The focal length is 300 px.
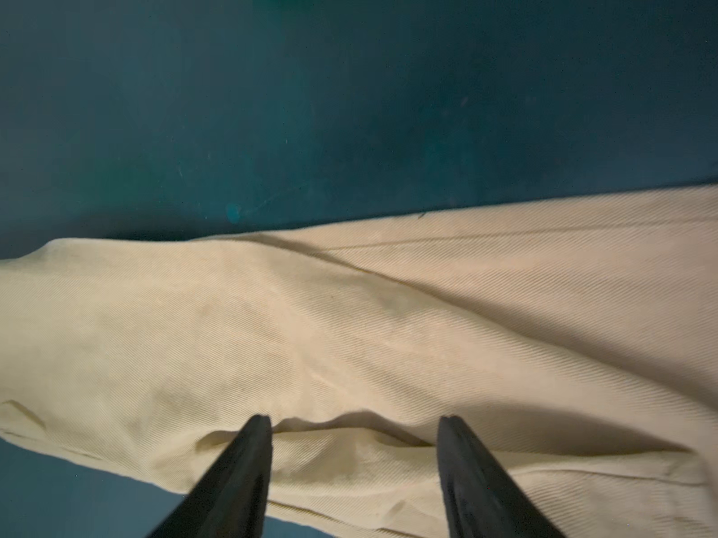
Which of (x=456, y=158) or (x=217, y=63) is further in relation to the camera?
(x=217, y=63)

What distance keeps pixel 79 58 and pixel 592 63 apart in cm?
37.2

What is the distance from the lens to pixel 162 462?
0.274 metres

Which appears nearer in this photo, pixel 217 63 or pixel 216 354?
pixel 217 63

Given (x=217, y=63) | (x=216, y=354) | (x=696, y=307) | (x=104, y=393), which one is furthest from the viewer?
(x=104, y=393)

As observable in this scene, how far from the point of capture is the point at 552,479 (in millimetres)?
180

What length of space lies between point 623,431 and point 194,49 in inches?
13.71

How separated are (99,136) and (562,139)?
34.6 centimetres

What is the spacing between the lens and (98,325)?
269 millimetres

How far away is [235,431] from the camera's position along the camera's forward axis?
246 millimetres

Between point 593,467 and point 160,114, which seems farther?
point 160,114

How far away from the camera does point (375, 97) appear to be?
0.592 feet

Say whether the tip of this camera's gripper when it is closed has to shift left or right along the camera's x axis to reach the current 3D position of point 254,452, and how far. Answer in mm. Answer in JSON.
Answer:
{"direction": "left", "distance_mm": 22}

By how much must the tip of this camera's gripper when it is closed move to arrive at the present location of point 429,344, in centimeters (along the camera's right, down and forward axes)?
(4.8, -0.6, 9.4)

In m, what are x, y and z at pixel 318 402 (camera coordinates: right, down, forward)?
(-0.030, 0.091, 0.221)

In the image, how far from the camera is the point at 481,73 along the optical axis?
0.164 meters

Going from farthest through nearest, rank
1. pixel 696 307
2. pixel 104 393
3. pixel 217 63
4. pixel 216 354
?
pixel 104 393 > pixel 216 354 > pixel 217 63 > pixel 696 307

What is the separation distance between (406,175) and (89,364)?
1.134 feet

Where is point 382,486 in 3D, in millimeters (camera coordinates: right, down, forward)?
(14, 128, 193)

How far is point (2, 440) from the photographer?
393mm

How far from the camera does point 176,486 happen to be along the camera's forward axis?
0.908 feet

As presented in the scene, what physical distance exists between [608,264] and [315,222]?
0.163 m

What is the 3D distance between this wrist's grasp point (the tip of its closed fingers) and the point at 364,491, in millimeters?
131

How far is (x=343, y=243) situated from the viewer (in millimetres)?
199

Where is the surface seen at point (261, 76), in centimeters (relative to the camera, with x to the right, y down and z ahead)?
(-6.6, -12.1, 19.8)

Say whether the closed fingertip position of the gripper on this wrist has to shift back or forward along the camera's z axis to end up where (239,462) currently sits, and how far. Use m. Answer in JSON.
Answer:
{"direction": "back", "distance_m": 0.024}

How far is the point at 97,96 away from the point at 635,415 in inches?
16.90
